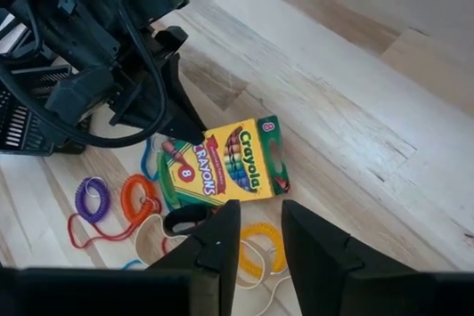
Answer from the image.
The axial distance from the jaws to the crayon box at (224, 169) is 150mm.
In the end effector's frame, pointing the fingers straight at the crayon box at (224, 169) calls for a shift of 19mm to the left and 44mm down.
